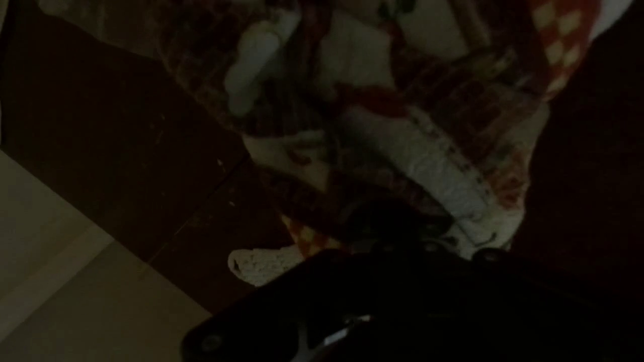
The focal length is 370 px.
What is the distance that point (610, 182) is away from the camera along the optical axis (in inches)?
6.55

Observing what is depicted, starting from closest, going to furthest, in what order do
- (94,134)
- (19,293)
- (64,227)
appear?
(94,134)
(19,293)
(64,227)

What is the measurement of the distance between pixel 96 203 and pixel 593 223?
0.416 meters

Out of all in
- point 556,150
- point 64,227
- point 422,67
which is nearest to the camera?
point 422,67

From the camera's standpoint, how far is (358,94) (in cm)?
13.7

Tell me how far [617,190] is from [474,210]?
0.255 ft

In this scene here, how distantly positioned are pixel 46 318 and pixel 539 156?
1643 mm

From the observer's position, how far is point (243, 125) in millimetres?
142

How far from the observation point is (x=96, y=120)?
29.2cm

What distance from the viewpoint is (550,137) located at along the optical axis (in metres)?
0.165

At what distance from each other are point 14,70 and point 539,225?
0.389 metres

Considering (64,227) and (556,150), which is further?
(64,227)

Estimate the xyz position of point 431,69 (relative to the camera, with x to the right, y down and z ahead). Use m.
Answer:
(0.037, -0.039, 0.125)

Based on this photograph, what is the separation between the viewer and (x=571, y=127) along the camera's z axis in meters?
0.159

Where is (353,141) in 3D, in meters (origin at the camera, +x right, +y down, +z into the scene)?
(0.012, -0.017, 0.145)

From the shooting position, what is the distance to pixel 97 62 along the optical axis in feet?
0.820

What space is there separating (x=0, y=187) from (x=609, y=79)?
1907 millimetres

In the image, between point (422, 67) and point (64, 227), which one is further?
point (64, 227)

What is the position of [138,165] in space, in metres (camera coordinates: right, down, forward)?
(-0.154, -0.015, 0.306)

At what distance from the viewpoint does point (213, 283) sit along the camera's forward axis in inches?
15.16

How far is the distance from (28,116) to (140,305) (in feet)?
4.514

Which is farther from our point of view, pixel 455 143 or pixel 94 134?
pixel 94 134

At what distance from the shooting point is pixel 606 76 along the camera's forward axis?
5.60 inches
